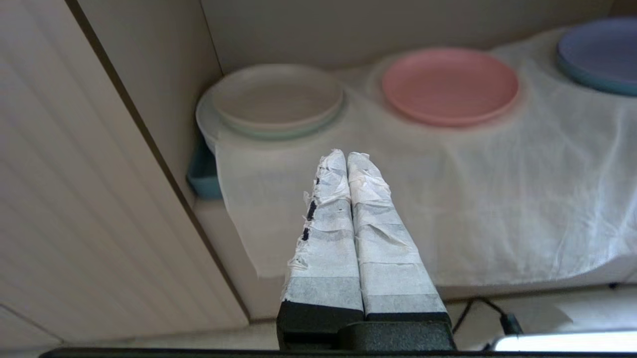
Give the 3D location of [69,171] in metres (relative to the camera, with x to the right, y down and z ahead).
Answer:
(-0.277, -0.012, 0.356)

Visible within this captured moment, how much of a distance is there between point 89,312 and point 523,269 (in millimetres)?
731

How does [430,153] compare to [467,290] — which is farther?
[467,290]

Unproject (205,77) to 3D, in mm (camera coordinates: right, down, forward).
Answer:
(-200, -183, 565)

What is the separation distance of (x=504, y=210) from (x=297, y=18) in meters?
0.478

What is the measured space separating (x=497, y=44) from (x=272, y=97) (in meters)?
0.461

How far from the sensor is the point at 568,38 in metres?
0.528

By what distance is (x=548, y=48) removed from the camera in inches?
21.14

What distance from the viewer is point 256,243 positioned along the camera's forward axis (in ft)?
1.593

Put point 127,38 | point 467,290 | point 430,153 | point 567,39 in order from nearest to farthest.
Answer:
point 127,38 < point 430,153 < point 567,39 < point 467,290

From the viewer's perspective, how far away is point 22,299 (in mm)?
536

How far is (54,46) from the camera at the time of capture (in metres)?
0.264

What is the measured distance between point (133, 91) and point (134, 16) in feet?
0.278

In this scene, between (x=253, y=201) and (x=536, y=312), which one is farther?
(x=536, y=312)

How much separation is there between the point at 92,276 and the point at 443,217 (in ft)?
1.768

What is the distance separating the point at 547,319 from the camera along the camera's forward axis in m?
0.658

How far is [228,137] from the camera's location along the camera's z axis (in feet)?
1.443

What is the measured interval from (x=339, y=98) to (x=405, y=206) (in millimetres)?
187

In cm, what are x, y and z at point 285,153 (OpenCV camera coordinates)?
(-4.5, -3.8, 42.7)

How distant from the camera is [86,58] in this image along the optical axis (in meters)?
0.273

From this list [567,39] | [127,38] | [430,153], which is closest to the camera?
[127,38]

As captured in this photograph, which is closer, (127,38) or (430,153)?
(127,38)

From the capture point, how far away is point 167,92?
402 millimetres
